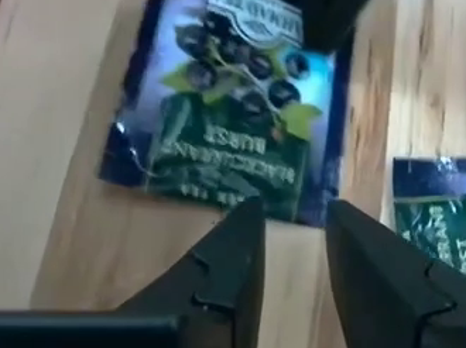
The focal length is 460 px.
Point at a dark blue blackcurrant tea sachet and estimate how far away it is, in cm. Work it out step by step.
Location: (226, 130)
Edges: (133, 53), (343, 113)
Size in pixels = √((343 - 133)² + (113 - 53)²) = 218 px
Real size ≈ 6.5 cm
Depth = focal length · real size / size in pixels = 460 · 6.5 / 218 = 13.7 cm
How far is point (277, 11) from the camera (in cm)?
14.4
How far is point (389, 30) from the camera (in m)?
0.150
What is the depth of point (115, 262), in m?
0.117
